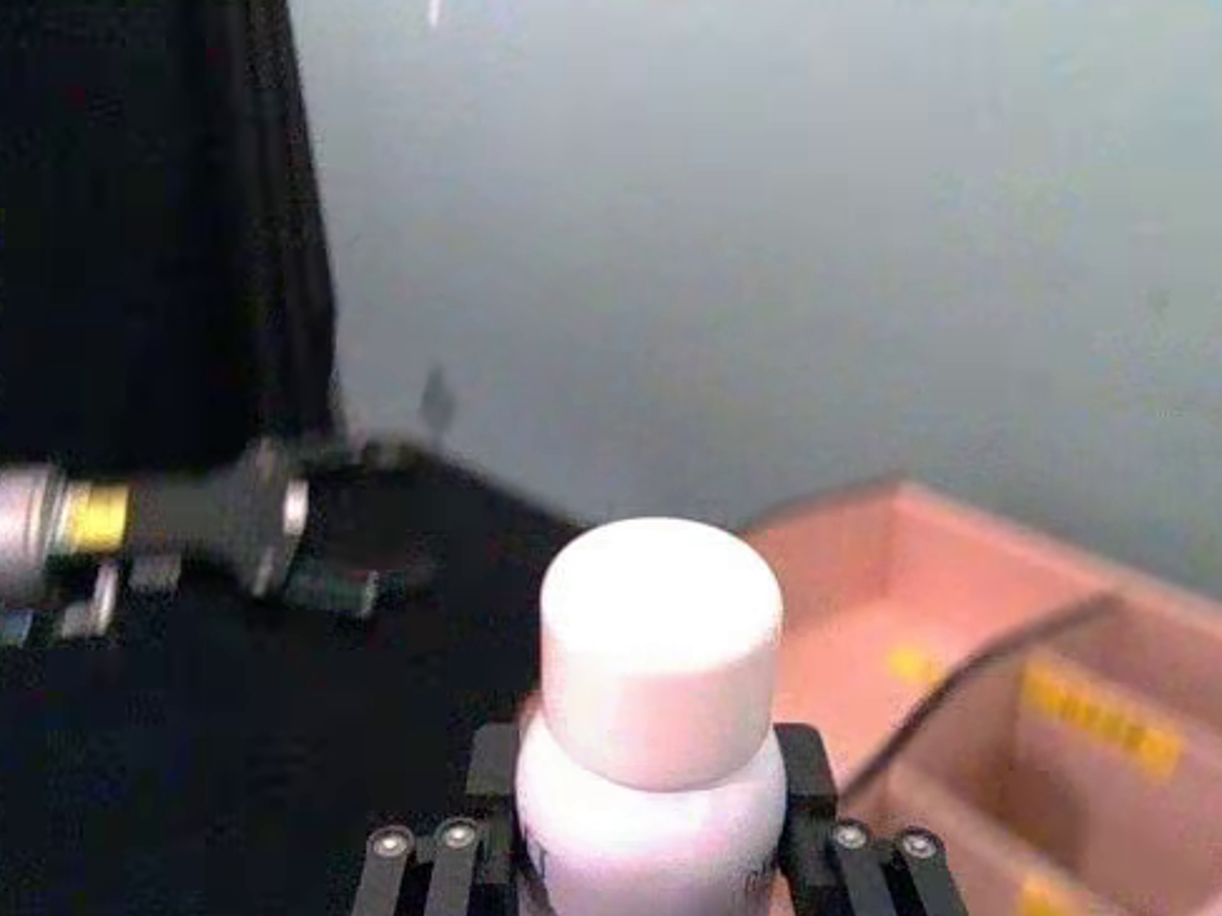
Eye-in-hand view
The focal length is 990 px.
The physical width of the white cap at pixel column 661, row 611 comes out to 3.1 cm.
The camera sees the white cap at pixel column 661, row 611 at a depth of 12.7 cm.
